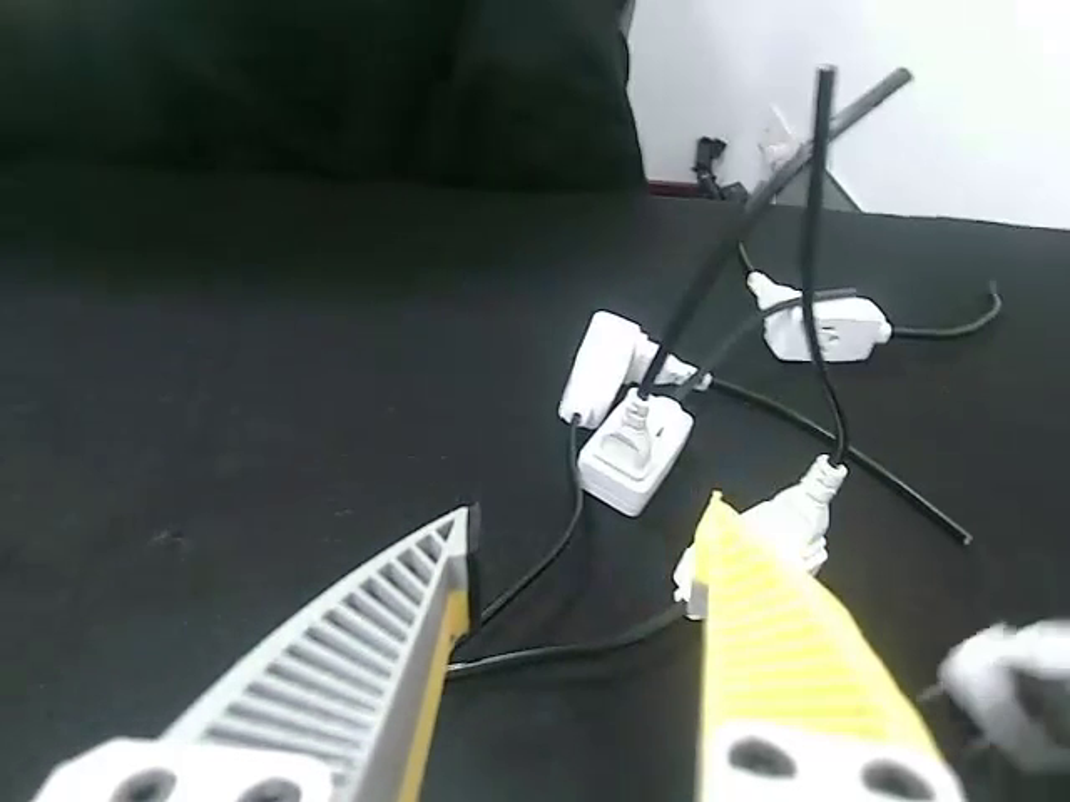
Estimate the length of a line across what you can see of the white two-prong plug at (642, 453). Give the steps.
Real span ~ 3.3 cm
Edges: (601, 426), (668, 471)
Span in the image = sqrt((668 - 601)**2 + (471 - 426)**2) = 81 px
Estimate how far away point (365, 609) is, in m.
0.099
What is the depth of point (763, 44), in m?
1.314
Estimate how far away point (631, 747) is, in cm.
23.4
